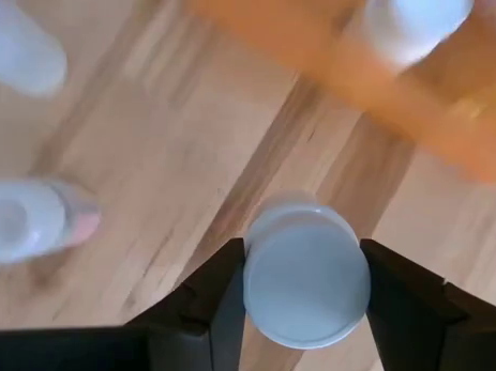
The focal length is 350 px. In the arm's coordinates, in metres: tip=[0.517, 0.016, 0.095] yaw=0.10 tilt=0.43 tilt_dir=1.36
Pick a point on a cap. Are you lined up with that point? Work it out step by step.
Cap: at (305, 272)
Spot straight below the gripper: (307, 252)
Gap right in the image: about -0.005 m
Gap up in the image: about -0.003 m
Image right, in the arm's axes = (cos(yaw), sin(yaw)) = (cos(0.10), sin(0.10)) = (0.995, 0.100)
Image up, in the arm's axes = (-sin(yaw), cos(yaw)) = (-0.100, 0.995)
Move = gap right * image right + gap up * image up = -0.005 * (0.995, 0.100) + (-0.003) * (-0.100, 0.995) = (-0.005, -0.003) m
New position = tip + move = (0.517, 0.016) + (-0.005, -0.003) = (0.512, 0.013) m
Distance to move = sqrt((-0.005)^2 + (-0.003)^2) = 0.006 m
Lined up (within 0.02 m)? 0.006 < 0.02, so yes
